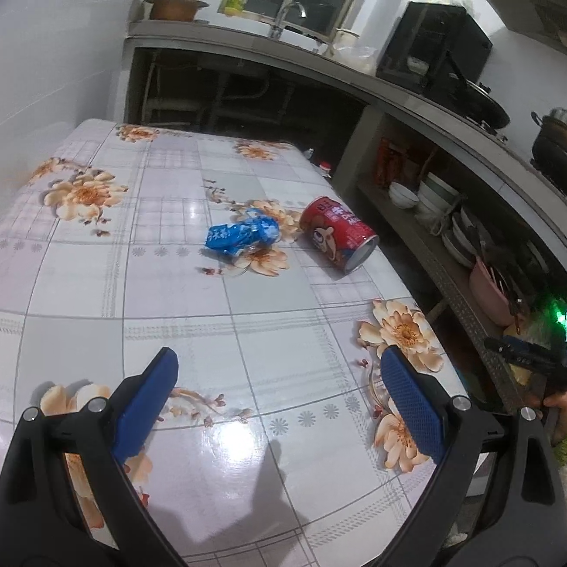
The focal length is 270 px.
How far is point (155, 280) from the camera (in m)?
0.241
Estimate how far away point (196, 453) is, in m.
0.152
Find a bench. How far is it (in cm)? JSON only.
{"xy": [74, 284], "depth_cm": 20.0}
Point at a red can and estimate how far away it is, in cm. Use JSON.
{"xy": [338, 236], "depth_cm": 31.3}
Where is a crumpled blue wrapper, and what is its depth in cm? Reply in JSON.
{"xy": [242, 236], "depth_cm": 29.1}
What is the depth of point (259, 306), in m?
0.264
